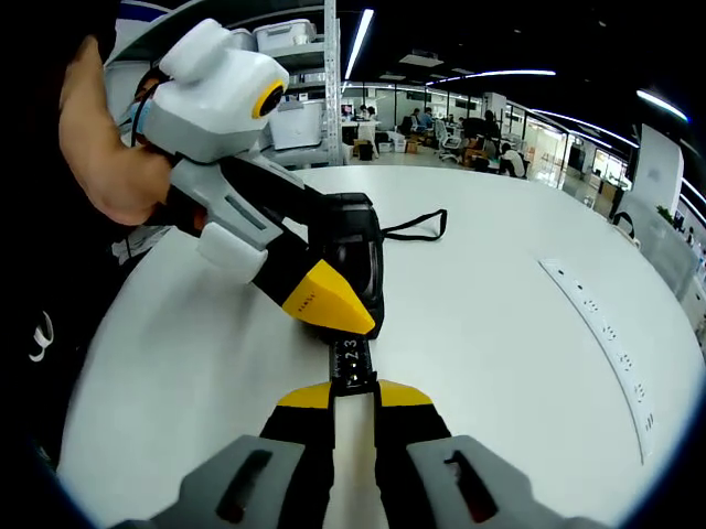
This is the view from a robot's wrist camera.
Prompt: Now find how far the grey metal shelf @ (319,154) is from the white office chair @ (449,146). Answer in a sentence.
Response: A straight line from the white office chair @ (449,146) to the grey metal shelf @ (319,154) would be 395.8 centimeters long.

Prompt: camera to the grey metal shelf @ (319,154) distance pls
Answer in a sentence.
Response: In this image, the depth of the grey metal shelf @ (319,154) is roughly 102.3 centimeters.

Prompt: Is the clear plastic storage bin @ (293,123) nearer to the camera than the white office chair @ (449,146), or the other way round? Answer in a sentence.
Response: Of the white office chair @ (449,146) and the clear plastic storage bin @ (293,123), the camera is closer to the clear plastic storage bin.

